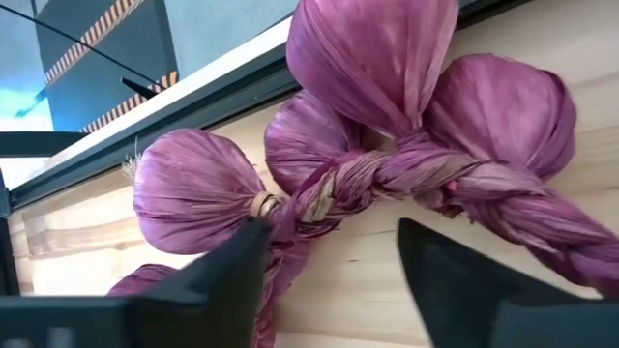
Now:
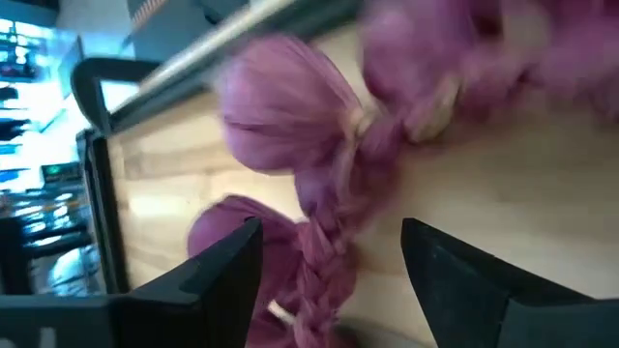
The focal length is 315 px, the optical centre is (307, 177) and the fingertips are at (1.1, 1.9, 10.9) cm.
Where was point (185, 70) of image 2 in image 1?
[91, 149]
